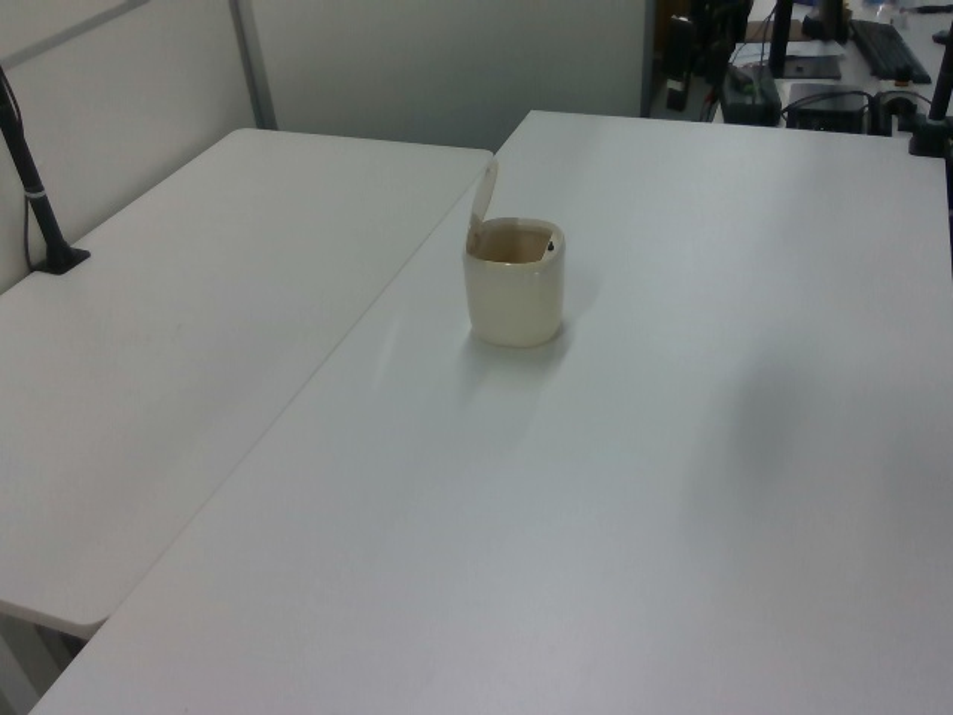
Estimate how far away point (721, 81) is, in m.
1.06
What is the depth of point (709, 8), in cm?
94.8
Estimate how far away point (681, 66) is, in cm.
95.1
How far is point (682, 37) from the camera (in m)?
0.94
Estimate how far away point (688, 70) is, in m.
0.97
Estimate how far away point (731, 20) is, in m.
0.98
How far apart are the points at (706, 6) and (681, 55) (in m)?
0.06
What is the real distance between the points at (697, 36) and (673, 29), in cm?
3.9
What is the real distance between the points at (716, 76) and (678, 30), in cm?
13.9
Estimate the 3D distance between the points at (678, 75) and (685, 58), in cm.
1.8
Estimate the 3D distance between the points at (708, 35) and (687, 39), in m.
0.04
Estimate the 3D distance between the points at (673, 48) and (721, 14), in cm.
7.7
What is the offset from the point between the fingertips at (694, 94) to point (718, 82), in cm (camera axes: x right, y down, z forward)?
3.3, -2.0, 2.2
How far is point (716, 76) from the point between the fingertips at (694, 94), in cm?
4.5
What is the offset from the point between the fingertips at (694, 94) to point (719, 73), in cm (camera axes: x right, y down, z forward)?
3.3, -2.8, 1.5
